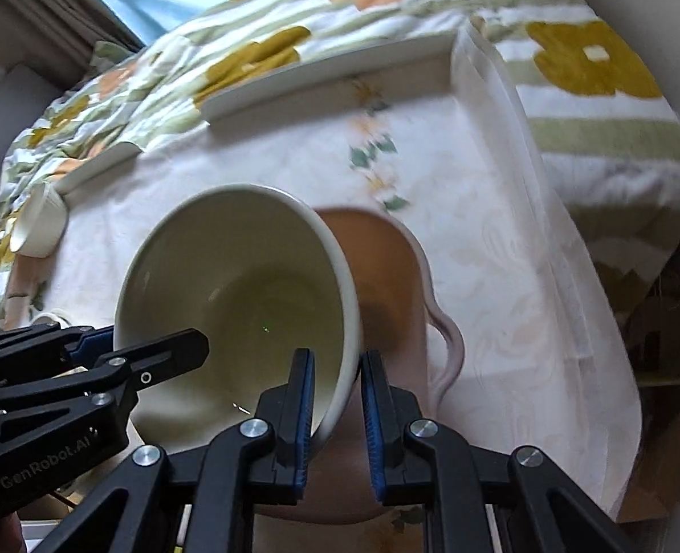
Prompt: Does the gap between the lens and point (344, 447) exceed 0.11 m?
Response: Yep.

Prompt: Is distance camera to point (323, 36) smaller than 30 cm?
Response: Nope.

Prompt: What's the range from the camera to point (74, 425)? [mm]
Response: 73 mm.

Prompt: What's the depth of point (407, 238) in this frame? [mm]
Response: 154 mm.

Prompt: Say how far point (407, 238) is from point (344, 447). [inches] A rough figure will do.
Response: 4 in.

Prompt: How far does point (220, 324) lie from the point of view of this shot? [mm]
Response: 167 mm.

